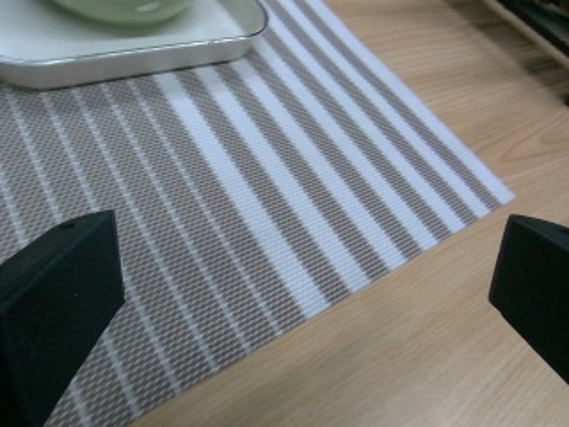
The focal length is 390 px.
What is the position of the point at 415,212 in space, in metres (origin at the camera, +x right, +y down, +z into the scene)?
(0.063, 0.000, 0.190)

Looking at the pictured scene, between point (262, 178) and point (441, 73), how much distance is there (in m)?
0.18

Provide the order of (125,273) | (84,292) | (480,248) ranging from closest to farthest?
(84,292) < (125,273) < (480,248)

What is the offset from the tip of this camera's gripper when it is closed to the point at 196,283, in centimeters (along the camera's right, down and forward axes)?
(-3.7, 1.8, 2.4)

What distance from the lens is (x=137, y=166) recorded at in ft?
0.52

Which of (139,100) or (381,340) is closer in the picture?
(381,340)

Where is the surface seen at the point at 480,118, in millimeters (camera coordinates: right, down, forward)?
(129, -62, 257)

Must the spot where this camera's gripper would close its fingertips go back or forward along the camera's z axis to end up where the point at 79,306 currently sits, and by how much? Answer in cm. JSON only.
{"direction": "back", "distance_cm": 4.3}

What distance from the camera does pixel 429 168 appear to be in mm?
212

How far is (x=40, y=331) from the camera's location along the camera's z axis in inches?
2.36

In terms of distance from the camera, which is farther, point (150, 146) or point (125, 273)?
point (150, 146)

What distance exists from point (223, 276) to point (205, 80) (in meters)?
0.11

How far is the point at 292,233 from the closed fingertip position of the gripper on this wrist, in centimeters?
4.8

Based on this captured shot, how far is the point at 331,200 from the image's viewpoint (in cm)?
17.9

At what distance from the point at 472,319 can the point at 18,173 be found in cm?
19.0

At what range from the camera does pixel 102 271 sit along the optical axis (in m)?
0.08

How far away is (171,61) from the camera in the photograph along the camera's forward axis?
19.0cm

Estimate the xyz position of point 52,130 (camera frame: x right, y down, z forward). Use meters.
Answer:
(-0.097, -0.035, 0.157)

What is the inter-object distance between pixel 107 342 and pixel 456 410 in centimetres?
12.2

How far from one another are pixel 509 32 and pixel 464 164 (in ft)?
0.71

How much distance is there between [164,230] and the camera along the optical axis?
0.479 feet

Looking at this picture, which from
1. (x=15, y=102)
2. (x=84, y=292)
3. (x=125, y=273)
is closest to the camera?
(x=84, y=292)

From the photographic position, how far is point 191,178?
0.537 ft

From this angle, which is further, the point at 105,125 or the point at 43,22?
the point at 43,22

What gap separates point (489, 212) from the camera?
206 millimetres

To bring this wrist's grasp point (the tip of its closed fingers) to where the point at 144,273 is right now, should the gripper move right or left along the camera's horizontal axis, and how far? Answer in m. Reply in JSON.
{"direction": "left", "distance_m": 0.055}

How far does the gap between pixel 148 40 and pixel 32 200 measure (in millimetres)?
112
